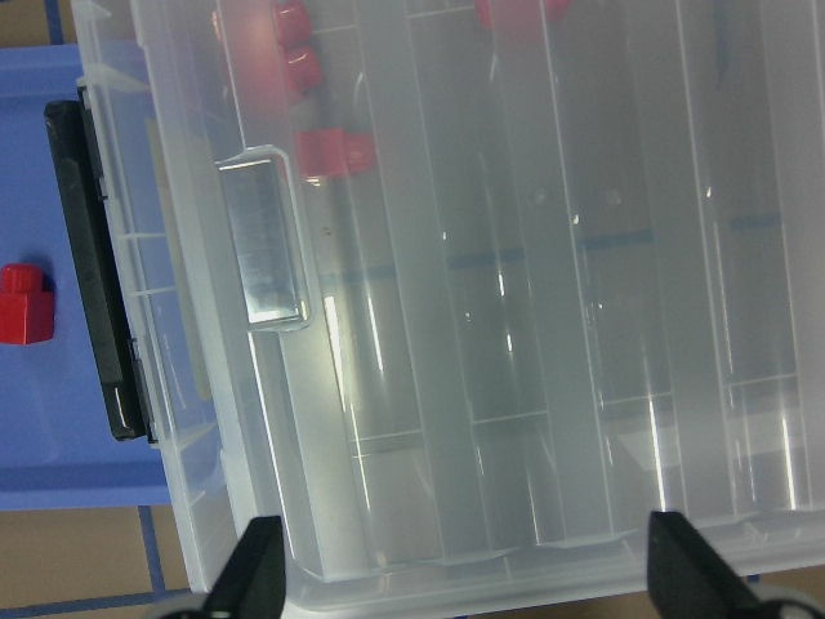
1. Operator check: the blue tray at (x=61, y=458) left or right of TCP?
Left.
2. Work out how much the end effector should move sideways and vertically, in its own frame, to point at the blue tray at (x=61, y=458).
Left by 293 mm and down by 92 mm.
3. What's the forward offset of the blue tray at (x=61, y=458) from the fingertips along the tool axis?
297 mm.
